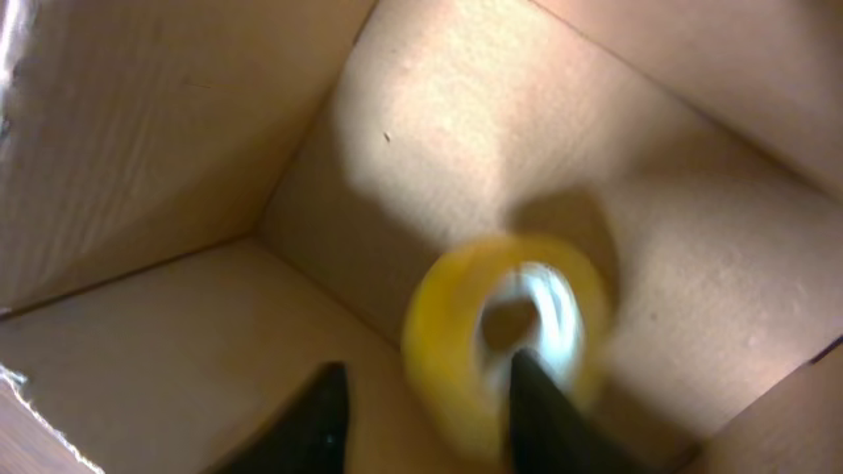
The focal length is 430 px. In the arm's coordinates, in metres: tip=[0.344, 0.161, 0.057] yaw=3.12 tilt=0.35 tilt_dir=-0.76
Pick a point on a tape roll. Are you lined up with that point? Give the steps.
Tape roll: pixel (510, 294)
Where the gripper would land: (451, 323)
Gap right in the image ≈ 0.017 m
Gap up in the image ≈ 0.005 m
Image right, in the arm's axes = (cos(yaw), sin(yaw)) = (cos(3.12), sin(3.12)) = (-1.000, 0.022)
Image up, in the arm's axes = (-sin(yaw), cos(yaw)) = (-0.022, -1.000)
Move = gap right · image right + gap up · image up = 0.017 · (-1.000, 0.022) + 0.005 · (-0.022, -1.000) = (-0.017, -0.005) m
Target = tip + move = (0.344, 0.161) + (-0.017, -0.005) = (0.327, 0.156) m
Length of the move = √((-0.017)² + (-0.005)²) = 0.018 m
Lined up (within 0.02 m)? 0.018 < 0.02, so yes
